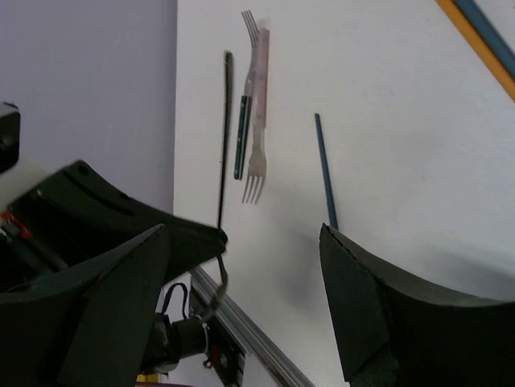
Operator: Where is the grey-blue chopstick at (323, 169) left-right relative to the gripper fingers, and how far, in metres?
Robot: 0.069 to the right
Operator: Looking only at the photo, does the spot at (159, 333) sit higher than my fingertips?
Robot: no
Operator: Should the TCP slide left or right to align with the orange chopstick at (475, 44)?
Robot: right
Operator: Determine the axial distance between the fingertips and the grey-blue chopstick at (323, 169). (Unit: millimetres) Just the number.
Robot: 132
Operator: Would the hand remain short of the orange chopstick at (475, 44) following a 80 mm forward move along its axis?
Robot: yes
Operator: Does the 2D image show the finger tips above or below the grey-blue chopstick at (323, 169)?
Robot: below
